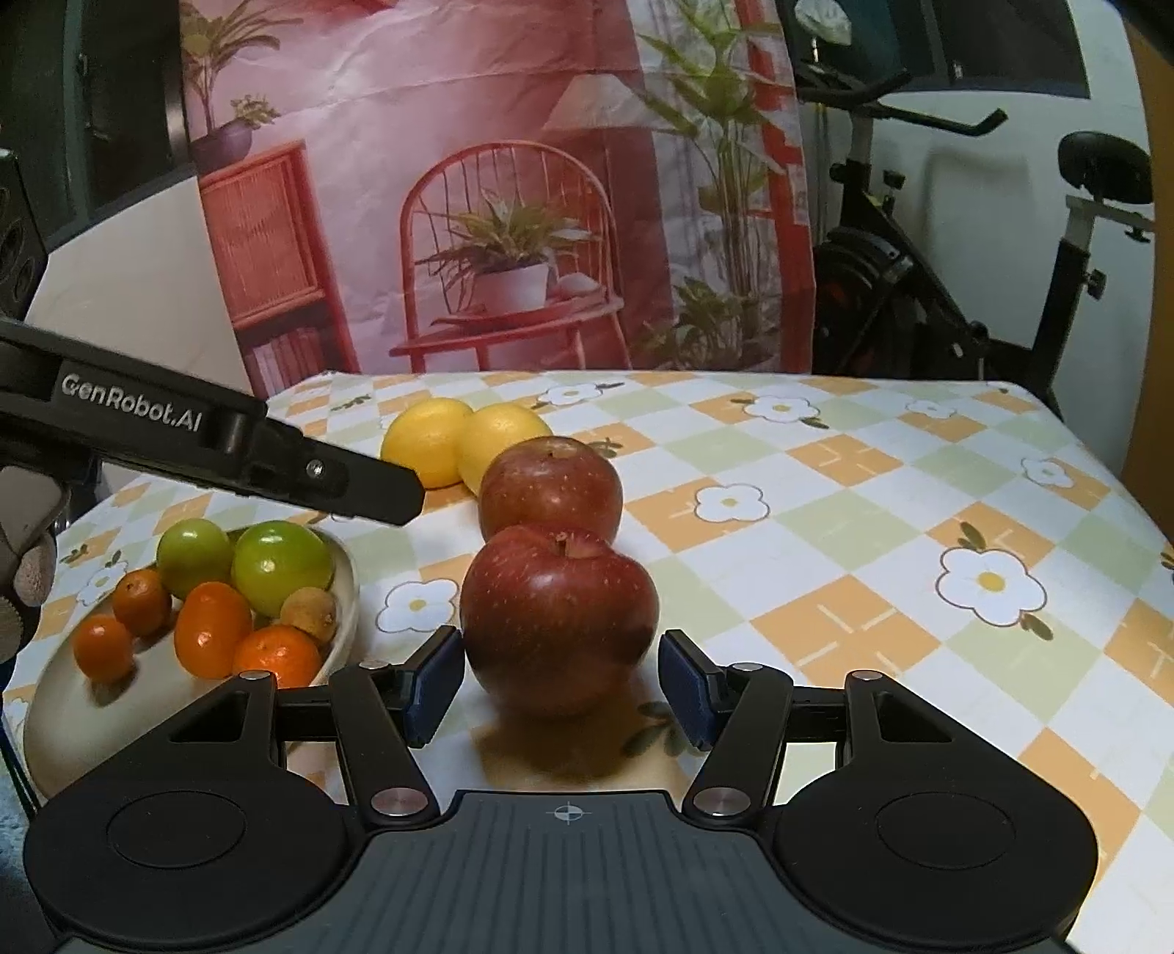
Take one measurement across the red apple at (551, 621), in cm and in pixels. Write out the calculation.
Actual span ≈ 5.0 cm
Edge pixels: (461, 621), (657, 621)
Span in the image = 657 − 461 = 196 px
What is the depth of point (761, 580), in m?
0.222
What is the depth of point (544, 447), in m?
0.232
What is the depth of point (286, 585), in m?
0.222
